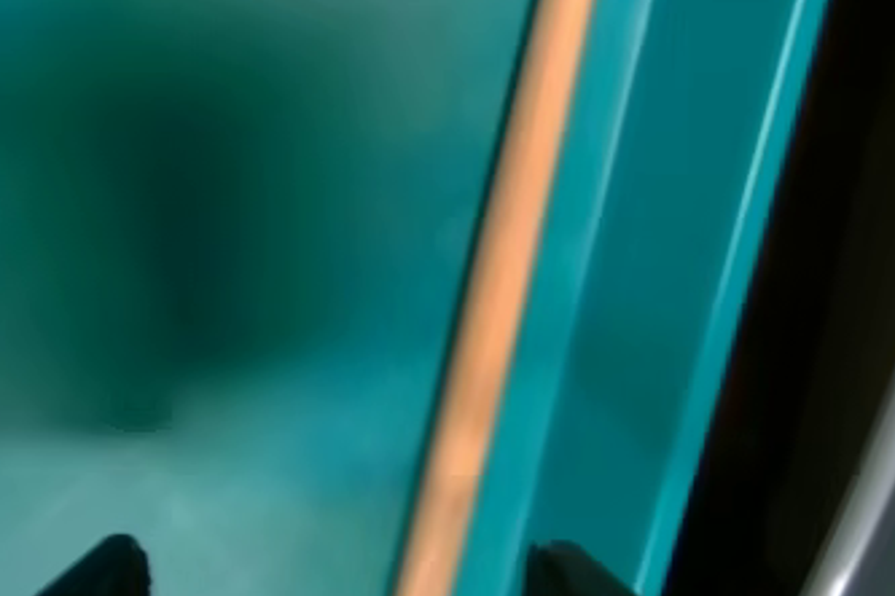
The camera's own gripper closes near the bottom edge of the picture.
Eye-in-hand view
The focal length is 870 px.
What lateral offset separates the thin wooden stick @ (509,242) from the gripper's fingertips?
right by 0.9 inches
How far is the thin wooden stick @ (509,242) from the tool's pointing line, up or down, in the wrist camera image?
up by 0.9 inches
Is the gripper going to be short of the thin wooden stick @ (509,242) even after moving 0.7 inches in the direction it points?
yes
